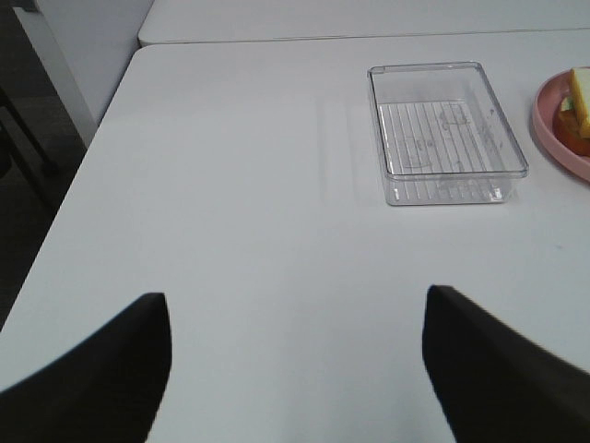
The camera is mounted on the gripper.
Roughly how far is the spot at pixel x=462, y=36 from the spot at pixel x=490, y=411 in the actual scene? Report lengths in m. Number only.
0.693
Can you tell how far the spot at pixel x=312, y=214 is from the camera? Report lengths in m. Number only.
0.468
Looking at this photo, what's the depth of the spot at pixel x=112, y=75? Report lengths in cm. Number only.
64.0
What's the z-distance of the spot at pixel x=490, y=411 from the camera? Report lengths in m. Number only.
0.087
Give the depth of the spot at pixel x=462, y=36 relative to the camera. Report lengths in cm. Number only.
68.2
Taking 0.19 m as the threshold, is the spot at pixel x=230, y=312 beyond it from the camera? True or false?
true
